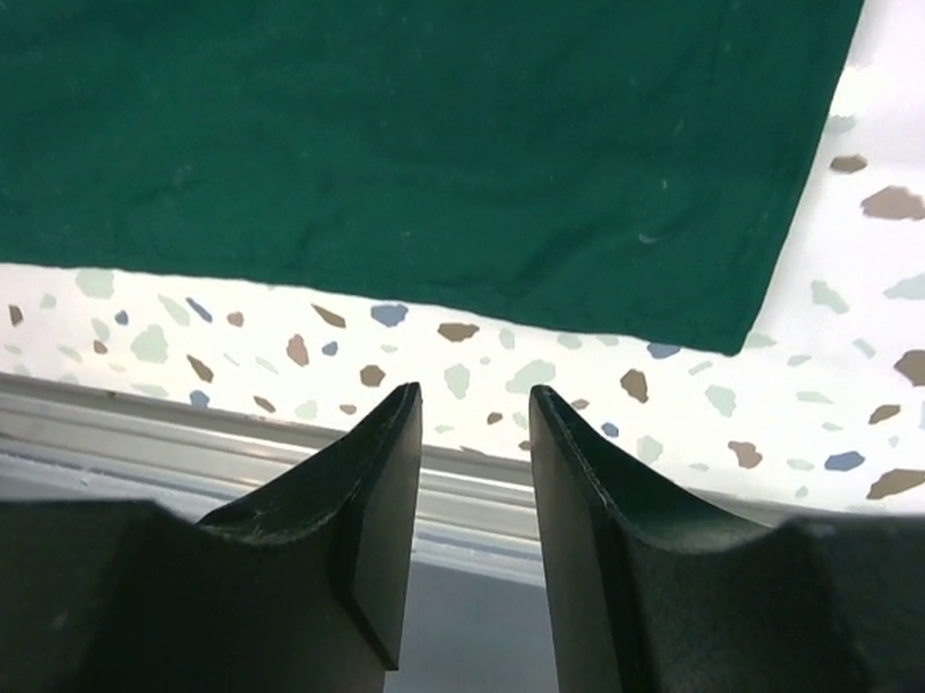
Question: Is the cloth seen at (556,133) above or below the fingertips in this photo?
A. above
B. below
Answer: A

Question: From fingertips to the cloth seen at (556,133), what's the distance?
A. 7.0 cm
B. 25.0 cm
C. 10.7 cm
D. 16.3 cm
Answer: C

